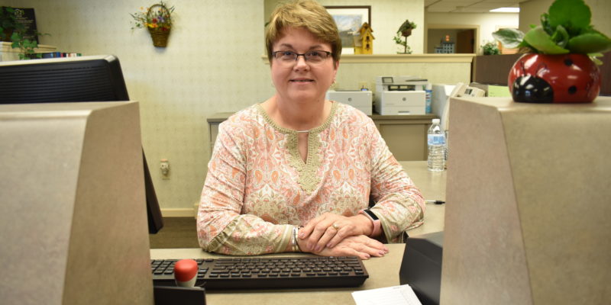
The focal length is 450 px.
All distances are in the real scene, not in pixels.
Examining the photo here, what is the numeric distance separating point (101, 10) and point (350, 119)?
3.31m

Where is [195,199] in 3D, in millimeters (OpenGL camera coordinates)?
(-1052, -448, -4309)

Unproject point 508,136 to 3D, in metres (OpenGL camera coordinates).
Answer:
(0.22, 0.02, -0.50)

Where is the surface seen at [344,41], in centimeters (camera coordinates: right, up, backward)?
(42, 119, -486)

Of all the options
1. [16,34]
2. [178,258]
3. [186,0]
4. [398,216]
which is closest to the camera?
[178,258]

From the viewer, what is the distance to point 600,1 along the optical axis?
6.60m

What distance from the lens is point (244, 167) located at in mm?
1409

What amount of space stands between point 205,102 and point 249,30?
77 cm

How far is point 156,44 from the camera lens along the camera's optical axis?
3986 millimetres

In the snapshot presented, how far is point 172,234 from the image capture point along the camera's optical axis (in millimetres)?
3781

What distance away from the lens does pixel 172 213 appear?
4305 millimetres

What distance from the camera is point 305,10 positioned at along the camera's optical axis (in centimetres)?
142

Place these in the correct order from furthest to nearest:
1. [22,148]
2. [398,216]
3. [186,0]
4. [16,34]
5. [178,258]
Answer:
[186,0], [16,34], [398,216], [178,258], [22,148]

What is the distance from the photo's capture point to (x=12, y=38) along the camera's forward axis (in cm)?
338

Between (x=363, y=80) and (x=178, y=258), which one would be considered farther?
(x=363, y=80)

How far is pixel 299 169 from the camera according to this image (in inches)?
56.8

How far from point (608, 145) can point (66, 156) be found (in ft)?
1.95

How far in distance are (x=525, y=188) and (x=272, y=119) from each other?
107 cm

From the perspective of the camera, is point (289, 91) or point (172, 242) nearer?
point (289, 91)

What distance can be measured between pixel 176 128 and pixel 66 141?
3.83 m

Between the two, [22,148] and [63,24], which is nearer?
[22,148]

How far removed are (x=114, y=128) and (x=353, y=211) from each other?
39.1 inches

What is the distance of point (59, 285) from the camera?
470mm
